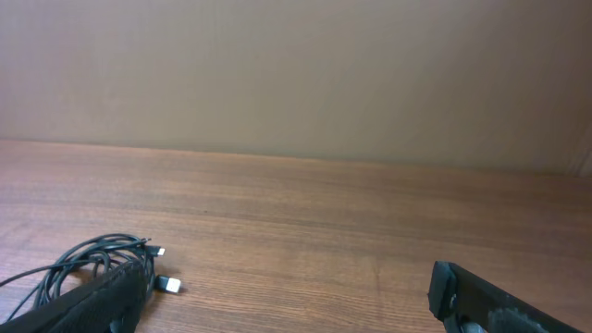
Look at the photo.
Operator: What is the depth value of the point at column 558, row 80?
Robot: About 52.0 cm.
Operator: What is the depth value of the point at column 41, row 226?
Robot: About 40.8 cm.
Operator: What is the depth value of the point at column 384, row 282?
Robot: About 33.3 cm.
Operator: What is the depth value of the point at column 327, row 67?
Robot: About 56.1 cm.
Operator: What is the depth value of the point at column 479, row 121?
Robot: About 56.9 cm.
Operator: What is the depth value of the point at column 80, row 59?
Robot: About 60.5 cm.
